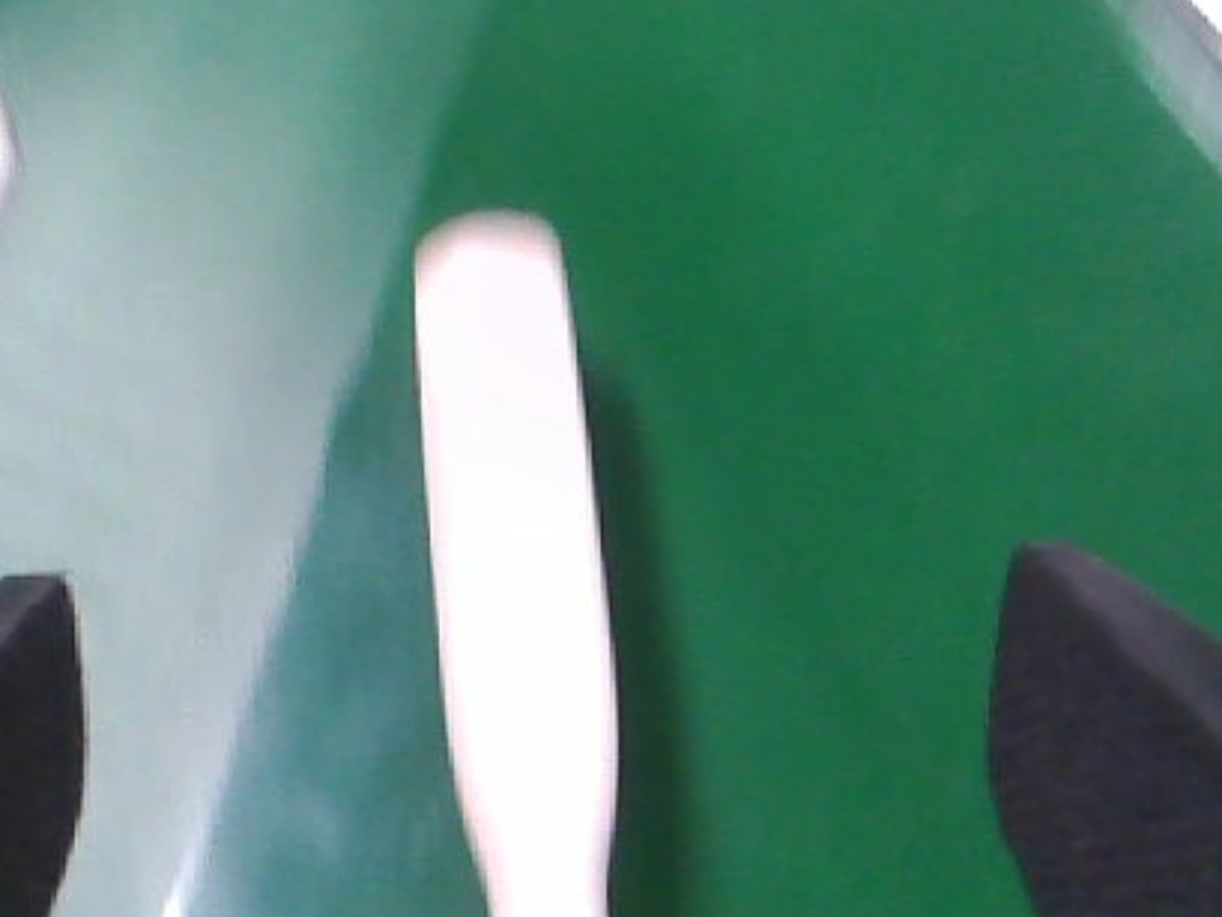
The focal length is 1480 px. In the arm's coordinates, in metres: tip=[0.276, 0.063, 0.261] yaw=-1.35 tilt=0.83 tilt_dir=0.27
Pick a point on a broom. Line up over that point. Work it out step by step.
Broom: at (515, 527)
Where the gripper would land: (562, 885)
Offset right in the picture: about -0.011 m
Offset up in the picture: about 0.076 m
Picture right, in the arm's axes = (cos(yaw), sin(yaw)) = (cos(-1.35), sin(-1.35)) = (0.219, -0.976)
Picture up, in the arm's axes = (-sin(yaw), cos(yaw)) = (0.976, 0.219)
Move = offset right * picture right + offset up * picture up = -0.011 * (0.219, -0.976) + 0.076 * (0.976, 0.219) = (0.072, 0.027) m
Target = tip + move = (0.276, 0.063) + (0.072, 0.027) = (0.348, 0.090) m
Distance to move = sqrt(0.072^2 + 0.027^2) = 0.077 m
Lined up before the move (within 0.02 m)? 0.077 >= 0.02, so no
